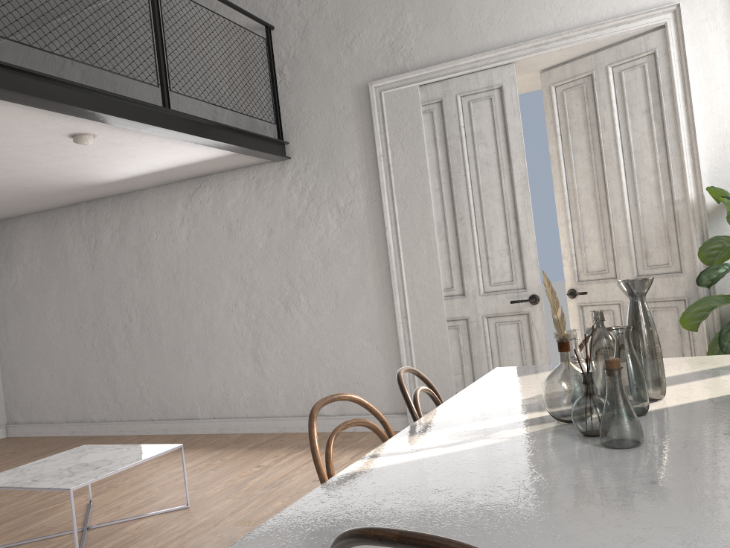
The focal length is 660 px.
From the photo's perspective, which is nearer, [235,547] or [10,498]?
[235,547]

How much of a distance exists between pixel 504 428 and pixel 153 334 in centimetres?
538

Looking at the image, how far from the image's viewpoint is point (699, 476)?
1.33 m

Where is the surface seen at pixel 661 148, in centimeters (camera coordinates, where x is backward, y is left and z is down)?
(-472, -213, -90)

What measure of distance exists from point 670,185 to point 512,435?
3.53m

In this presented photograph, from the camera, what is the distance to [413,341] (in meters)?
5.48

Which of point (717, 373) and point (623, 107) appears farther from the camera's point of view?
point (623, 107)

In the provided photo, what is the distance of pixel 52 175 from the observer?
218 inches

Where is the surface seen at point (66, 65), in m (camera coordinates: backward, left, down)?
(-7.05, 3.17, -2.22)

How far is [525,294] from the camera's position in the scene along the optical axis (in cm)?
510

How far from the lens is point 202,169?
19.7 feet

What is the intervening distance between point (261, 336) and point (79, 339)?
7.61 feet

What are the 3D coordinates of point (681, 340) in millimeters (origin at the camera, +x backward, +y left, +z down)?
(-4711, -2268, 478)

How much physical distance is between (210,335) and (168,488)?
199cm

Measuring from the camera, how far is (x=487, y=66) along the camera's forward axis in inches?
202

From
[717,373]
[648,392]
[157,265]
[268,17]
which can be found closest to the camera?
[648,392]

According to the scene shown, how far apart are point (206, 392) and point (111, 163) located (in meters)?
2.36

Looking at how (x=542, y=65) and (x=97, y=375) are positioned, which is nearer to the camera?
(x=542, y=65)

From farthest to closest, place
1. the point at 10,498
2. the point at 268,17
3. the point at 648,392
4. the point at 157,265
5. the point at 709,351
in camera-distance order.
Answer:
the point at 157,265, the point at 268,17, the point at 10,498, the point at 709,351, the point at 648,392

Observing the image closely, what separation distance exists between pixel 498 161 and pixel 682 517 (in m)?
4.28

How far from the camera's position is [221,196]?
625 cm

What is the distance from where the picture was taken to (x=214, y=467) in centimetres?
505

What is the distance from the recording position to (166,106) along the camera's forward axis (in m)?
4.53
